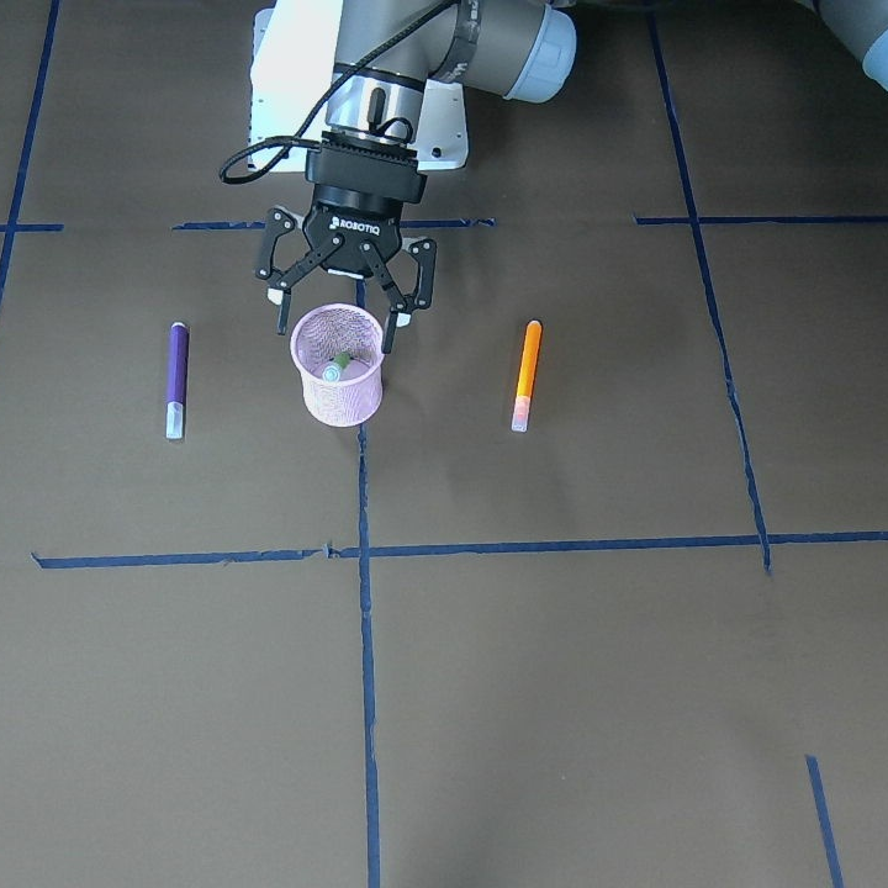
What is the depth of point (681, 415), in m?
0.914
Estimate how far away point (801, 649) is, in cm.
81.3
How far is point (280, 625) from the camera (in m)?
0.804
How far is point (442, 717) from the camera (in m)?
0.777
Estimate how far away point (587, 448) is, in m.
0.890
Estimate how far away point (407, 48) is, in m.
0.644
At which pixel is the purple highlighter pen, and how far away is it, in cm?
(178, 364), 90.4 cm
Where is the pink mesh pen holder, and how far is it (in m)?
(339, 348), 0.906 m
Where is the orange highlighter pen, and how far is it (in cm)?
(532, 350), 92.6 cm
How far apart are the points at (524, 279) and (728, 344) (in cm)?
24.0
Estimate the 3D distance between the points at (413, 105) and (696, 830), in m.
0.657
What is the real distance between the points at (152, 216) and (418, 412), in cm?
40.0
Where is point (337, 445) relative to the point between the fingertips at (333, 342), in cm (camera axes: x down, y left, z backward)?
9.0, 1.1, -13.7
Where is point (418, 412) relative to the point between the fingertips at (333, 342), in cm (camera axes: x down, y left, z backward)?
5.5, -7.4, -15.0
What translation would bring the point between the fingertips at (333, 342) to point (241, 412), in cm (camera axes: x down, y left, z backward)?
5.5, 11.2, -14.4
